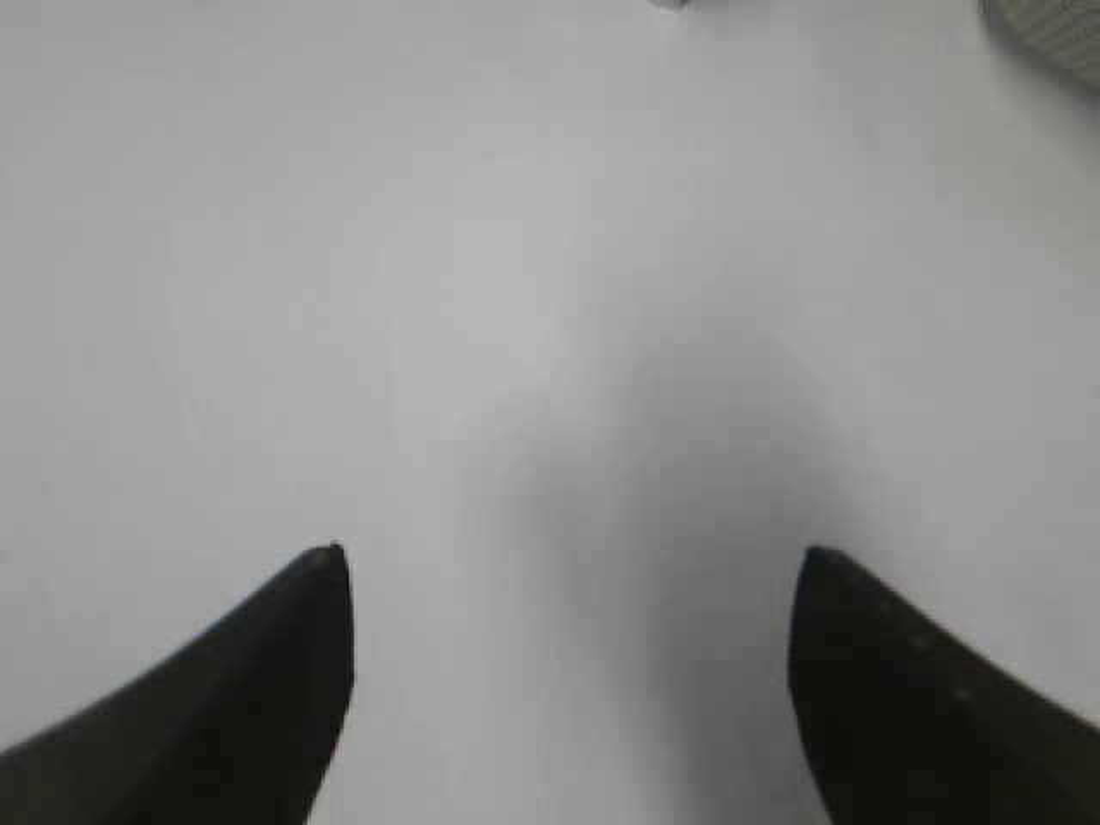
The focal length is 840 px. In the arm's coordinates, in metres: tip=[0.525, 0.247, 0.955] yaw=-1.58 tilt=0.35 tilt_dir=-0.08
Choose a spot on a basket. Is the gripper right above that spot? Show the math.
Basket: pixel (1052, 26)
Spot straight below the gripper: (544, 461)
Error right in the image ≈ 0.157 m
Error up in the image ≈ 0.142 m
Image right, in the arm's axes = (cos(yaw), sin(yaw)) = (cos(-1.58), sin(-1.58)) = (-0.009, -1.000)
Image up, in the arm's axes = (-sin(yaw), cos(yaw)) = (1.000, -0.009)
Move = error right · image right + error up · image up = 0.157 · (-0.009, -1.000) + 0.142 · (1.000, -0.009) = (0.141, -0.158) m
New position = tip + move = (0.525, 0.247) + (0.141, -0.158) = (0.666, 0.089) m
Distance to move = √(0.141² + (-0.158)²) = 0.212 m
Lined up (within 0.02 m)? 0.212 ≥ 0.02, so no
